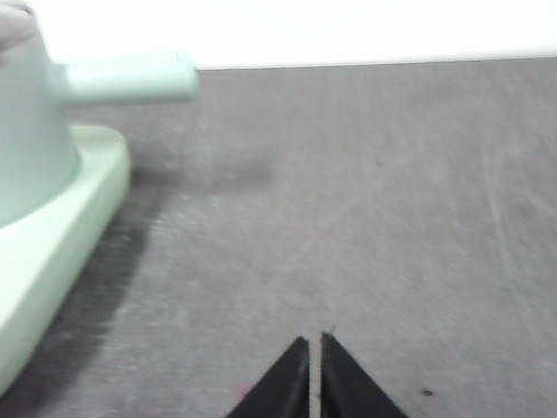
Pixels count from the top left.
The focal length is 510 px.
* **the spot at pixel (374, 68) depth value:** 67.6 centimeters
* **range to the spot at pixel (485, 417):** 22.8 centimeters
* **depth of the spot at pixel (440, 246):** 34.0 centimeters
* **distance camera to the spot at pixel (78, 156):** 34.3 centimeters
* **viewer distance to the spot at pixel (346, 231):** 36.1 centimeters
